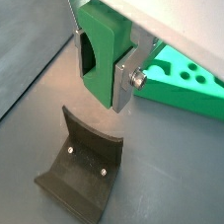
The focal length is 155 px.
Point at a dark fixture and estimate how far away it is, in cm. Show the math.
Pixel: (82, 168)
Opposite edges: (56, 158), (113, 180)
Span in the image = sqrt((113 - 56)**2 + (180 - 158)**2) = 61 px
True span ~ 11.8 cm
Depth = focal length * true span / span in the image = 155 * 11.8 / 61 = 30.0 cm
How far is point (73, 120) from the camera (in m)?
0.286
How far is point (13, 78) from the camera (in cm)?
39.4
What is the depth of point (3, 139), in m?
0.347
